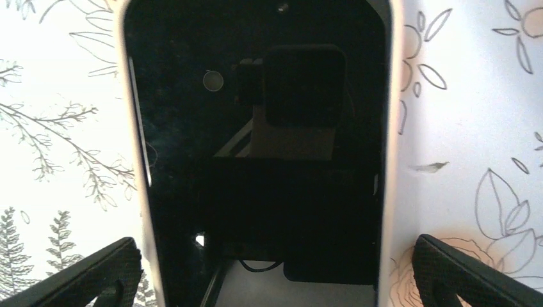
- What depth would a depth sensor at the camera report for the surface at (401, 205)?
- Roughly 0.092 metres.
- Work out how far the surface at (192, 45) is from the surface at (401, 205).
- approx 0.083 metres
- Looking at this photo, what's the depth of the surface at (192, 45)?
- Its depth is about 0.078 metres.
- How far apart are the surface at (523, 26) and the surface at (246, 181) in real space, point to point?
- It comes to 0.092 metres.
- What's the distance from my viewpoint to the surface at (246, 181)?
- Maybe 0.090 metres.
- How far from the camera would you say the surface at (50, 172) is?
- Roughly 0.095 metres from the viewpoint.
